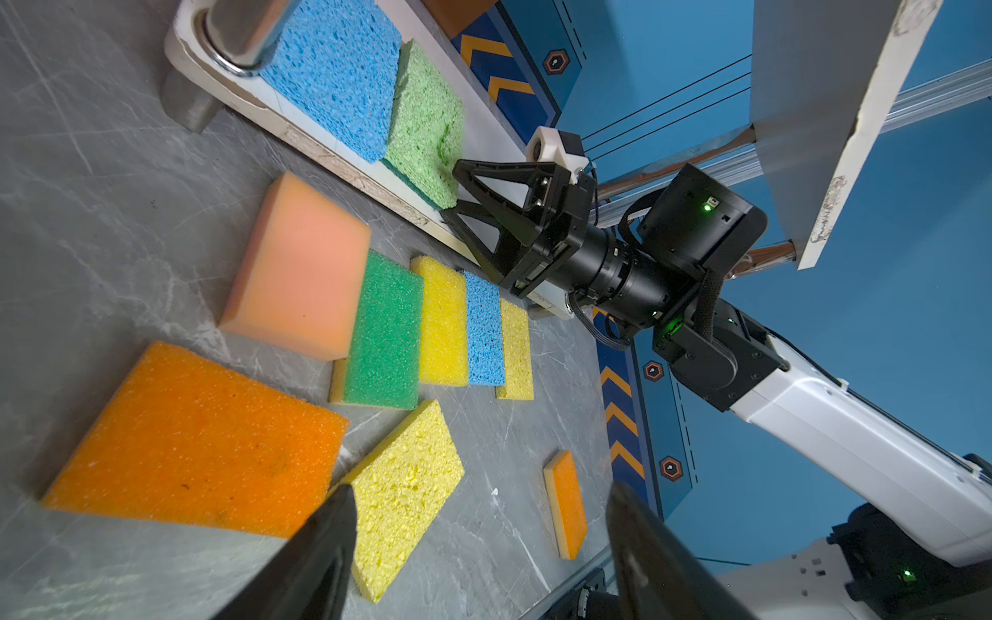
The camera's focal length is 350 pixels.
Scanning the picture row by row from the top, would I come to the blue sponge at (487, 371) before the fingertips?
Yes
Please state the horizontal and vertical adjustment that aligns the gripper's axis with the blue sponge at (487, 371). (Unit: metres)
Right: 0.008 metres; down: 0.155 metres
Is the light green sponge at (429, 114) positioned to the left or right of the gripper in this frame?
Left
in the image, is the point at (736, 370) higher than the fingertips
Yes
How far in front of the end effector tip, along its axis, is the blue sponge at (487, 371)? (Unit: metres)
0.263 metres
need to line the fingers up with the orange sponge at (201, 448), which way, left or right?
Left
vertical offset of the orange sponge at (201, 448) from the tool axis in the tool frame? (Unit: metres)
Down: 0.048 metres
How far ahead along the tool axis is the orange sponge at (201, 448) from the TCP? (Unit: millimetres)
64 millimetres
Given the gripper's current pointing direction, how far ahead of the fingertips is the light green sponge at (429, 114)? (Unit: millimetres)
257 millimetres
